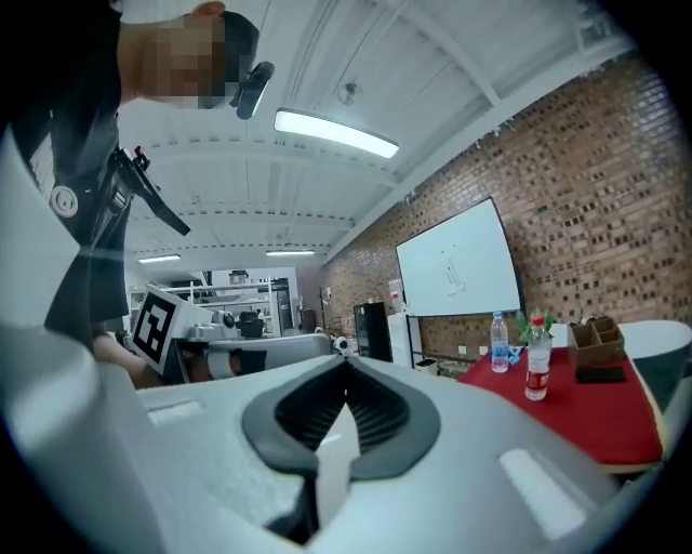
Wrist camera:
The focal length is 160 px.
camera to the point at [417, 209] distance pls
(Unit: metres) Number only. 2.03
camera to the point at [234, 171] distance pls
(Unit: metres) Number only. 1.70
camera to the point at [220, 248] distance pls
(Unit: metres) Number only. 3.75
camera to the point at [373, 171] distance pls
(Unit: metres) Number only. 2.14
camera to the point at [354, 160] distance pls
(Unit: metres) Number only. 1.99
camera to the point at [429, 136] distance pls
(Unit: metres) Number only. 1.58
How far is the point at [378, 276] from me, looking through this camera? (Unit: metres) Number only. 2.88
